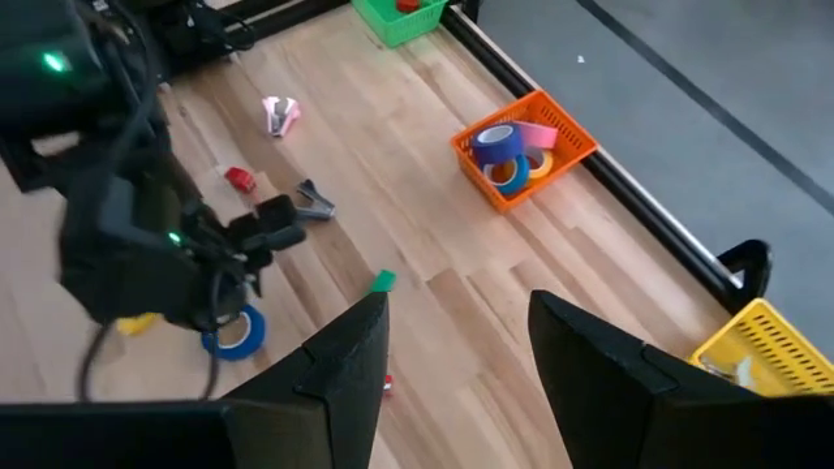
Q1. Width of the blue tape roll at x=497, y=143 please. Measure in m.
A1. 0.057 m or so.

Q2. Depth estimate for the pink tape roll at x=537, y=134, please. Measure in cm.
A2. About 53.4 cm from the camera.

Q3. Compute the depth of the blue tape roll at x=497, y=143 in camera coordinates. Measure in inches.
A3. I'd say 19.5 in.

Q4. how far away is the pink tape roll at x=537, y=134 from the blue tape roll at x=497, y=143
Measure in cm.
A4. Around 7.4 cm, point to point.

